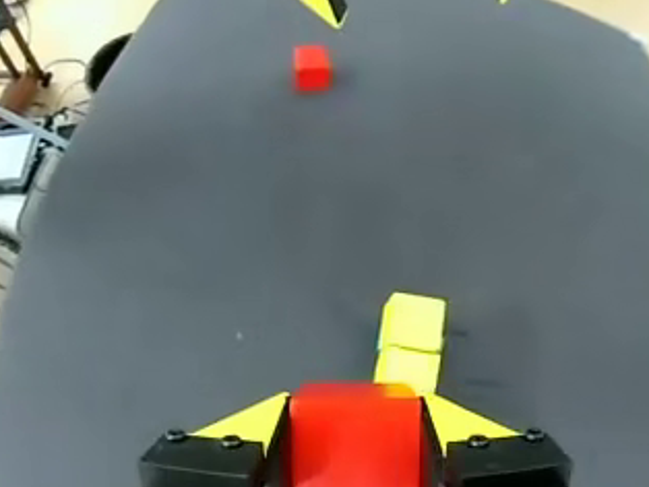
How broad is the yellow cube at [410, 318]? Approximately 3.5 cm
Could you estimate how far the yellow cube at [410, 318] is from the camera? Approximately 24.2 cm
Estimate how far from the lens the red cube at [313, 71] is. Approximately 38.0 cm
